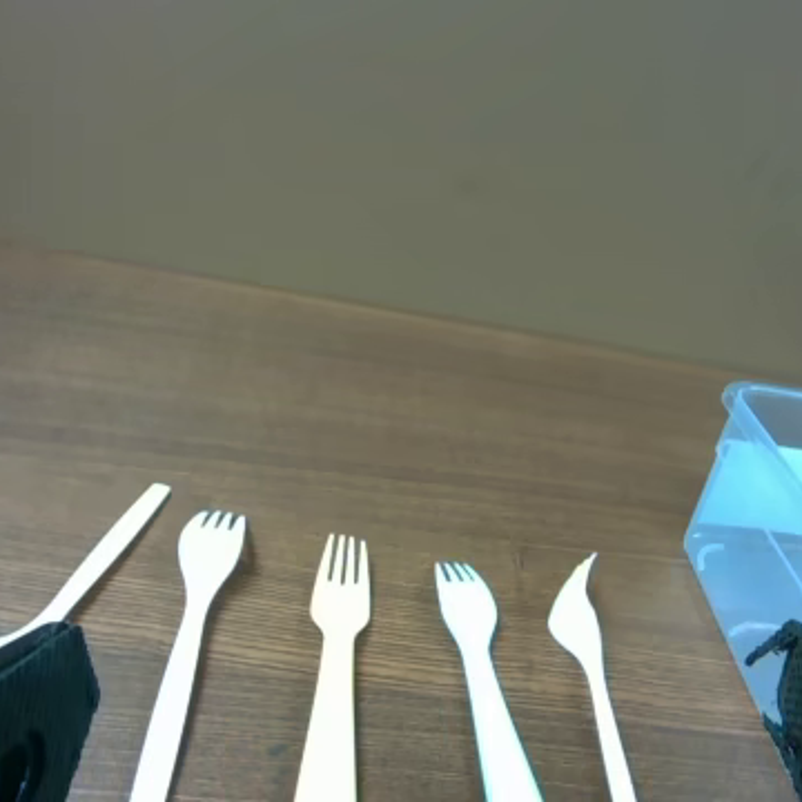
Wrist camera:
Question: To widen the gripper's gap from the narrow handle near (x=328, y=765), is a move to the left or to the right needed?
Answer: right

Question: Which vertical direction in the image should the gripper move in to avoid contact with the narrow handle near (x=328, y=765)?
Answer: up

